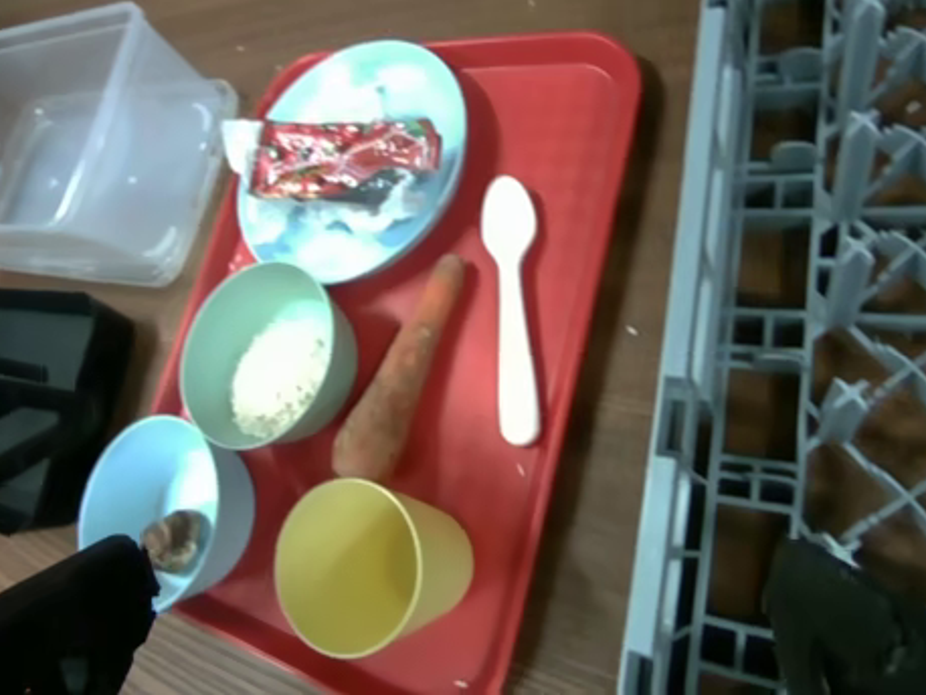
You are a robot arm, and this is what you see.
Looking through the camera, the blue plate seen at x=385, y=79 is about 45 cm away.
The gripper's vertical error to the blue plate, expressed in its own frame, is 4 cm up.
Ignoring sideways offset, the red tray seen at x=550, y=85 is ahead of the fingertips along the approach axis by 37 cm.
From the hand camera's perspective, the red tray is offset from the gripper centerline by 4 cm up.
For alignment with the blue plate, the direction of travel is left.
Straight-line range from the fingertips to the white spoon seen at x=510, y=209: 32 cm.
With respect to the fingers, the red tray is located on the right.
